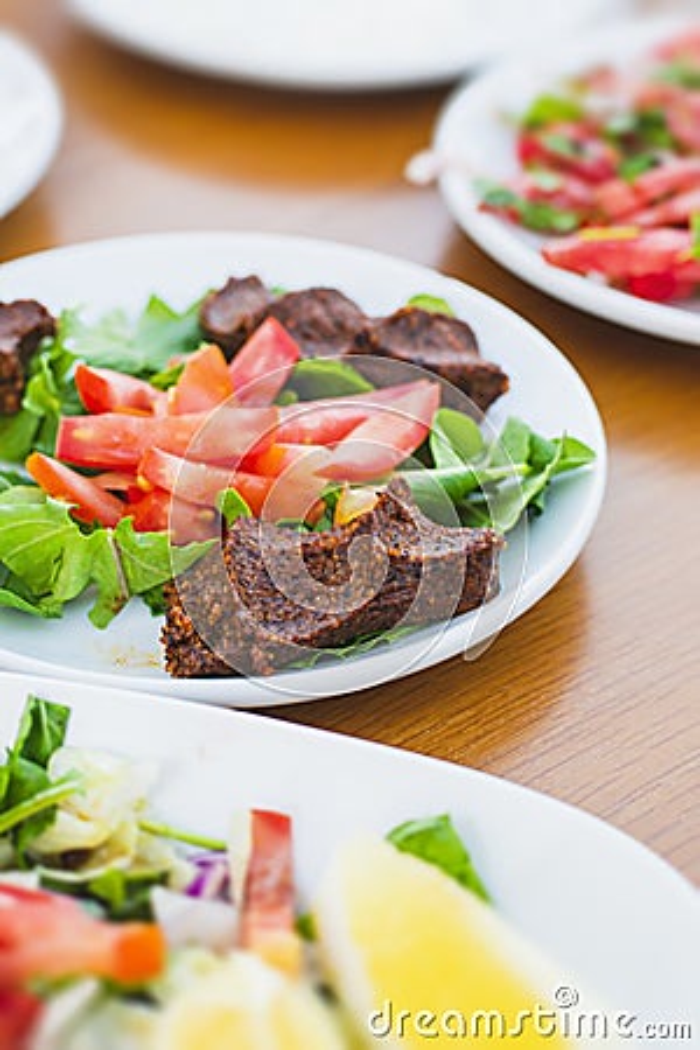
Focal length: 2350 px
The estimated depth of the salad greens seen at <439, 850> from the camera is 515 millimeters.
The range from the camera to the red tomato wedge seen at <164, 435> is 633 millimeters.
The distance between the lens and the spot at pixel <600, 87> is 877 millimeters.
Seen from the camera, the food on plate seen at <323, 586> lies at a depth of 591 millimeters.
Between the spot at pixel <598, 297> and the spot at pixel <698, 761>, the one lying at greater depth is the spot at pixel <598, 297>.
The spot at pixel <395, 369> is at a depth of 675 millimeters.
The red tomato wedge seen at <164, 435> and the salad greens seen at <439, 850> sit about 167 millimeters from each other.
